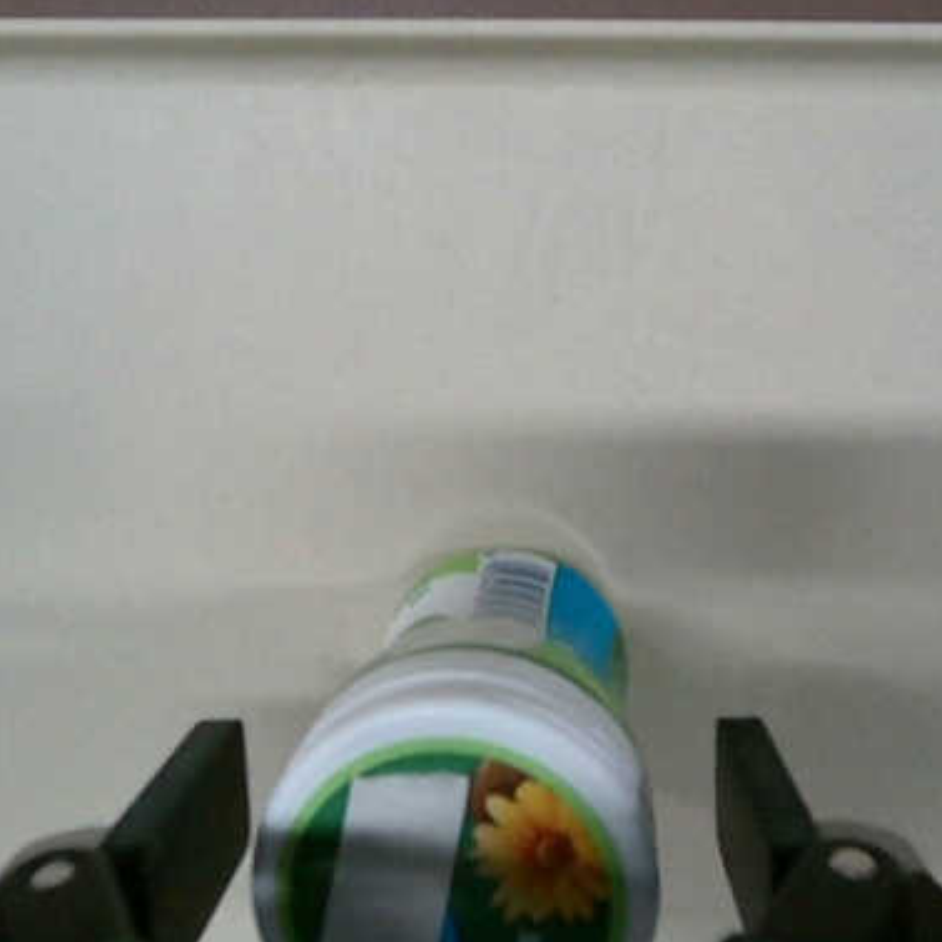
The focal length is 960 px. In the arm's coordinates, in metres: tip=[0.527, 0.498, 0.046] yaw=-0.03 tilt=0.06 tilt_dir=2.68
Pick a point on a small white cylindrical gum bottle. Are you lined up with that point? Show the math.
Small white cylindrical gum bottle: pixel (464, 811)
Going straight down, the gripper lands at: (484, 739)
Gap right in the image: about 0.002 m
Gap up in the image: about 0.005 m, after correcting for the viewing angle (in raw pixels, the point is below the landing spot)
Image right, in the arm's axes = (cos(yaw), sin(yaw)) = (cos(-0.03), sin(-0.03)) = (1.000, -0.030)
Image up, in the arm's axes = (-sin(yaw), cos(yaw)) = (0.030, 1.000)
Move = gap right * image right + gap up * image up = 0.002 * (1.000, -0.030) + 0.005 * (0.030, 1.000) = (0.002, 0.005) m
New position = tip + move = (0.527, 0.498) + (0.002, 0.005) = (0.529, 0.503) m
Length of the move = sqrt(0.002^2 + 0.005^2) = 0.005 m
Lined up (within 0.02 m)? 0.005 < 0.02, so yes
